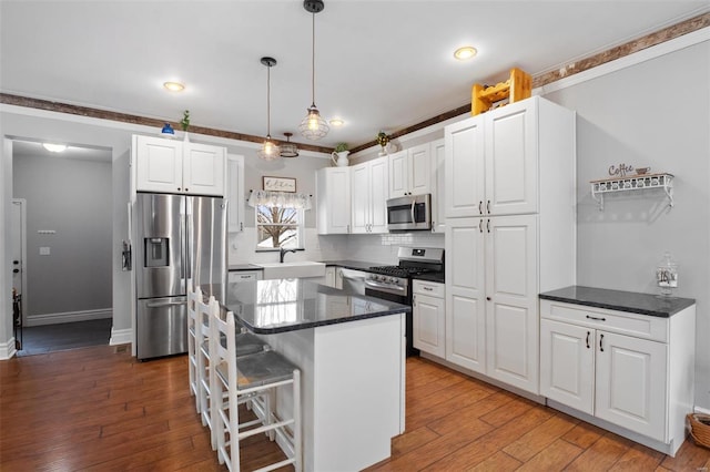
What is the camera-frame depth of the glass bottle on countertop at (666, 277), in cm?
243.9
